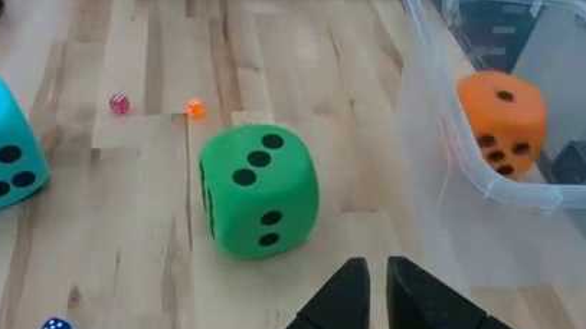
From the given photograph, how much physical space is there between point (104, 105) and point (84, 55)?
91 millimetres

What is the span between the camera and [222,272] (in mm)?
370

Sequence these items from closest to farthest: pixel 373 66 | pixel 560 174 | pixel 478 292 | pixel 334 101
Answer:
pixel 478 292
pixel 560 174
pixel 334 101
pixel 373 66

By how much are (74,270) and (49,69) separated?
0.257 m

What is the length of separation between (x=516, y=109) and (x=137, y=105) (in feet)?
1.211

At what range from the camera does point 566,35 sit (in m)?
0.437

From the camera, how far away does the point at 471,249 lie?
362 mm

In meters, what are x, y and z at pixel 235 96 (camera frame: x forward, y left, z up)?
(0.518, 0.061, 0.072)

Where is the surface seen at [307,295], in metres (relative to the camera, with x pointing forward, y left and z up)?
(0.361, -0.012, -0.103)

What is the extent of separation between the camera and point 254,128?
372mm

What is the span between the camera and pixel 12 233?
38.1cm

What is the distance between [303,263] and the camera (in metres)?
0.381

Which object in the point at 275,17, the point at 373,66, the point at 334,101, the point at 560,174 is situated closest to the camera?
the point at 560,174

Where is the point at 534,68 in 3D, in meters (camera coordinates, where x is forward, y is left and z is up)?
(0.482, -0.259, 0.104)

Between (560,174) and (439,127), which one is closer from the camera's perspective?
(439,127)

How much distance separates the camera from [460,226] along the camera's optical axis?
35.7 cm

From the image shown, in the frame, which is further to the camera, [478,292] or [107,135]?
[107,135]

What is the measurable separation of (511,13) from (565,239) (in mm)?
236

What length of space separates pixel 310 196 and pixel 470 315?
0.275m

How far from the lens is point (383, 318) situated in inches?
13.83

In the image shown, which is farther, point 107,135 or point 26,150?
point 107,135

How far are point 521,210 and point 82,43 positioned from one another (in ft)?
1.634

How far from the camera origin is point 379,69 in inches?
22.79
